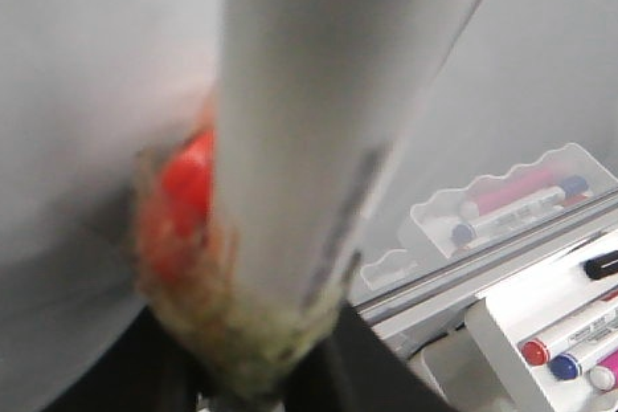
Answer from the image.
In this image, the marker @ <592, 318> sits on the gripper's right.
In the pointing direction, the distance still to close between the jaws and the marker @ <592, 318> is 27 cm.
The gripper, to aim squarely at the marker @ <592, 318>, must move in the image down.
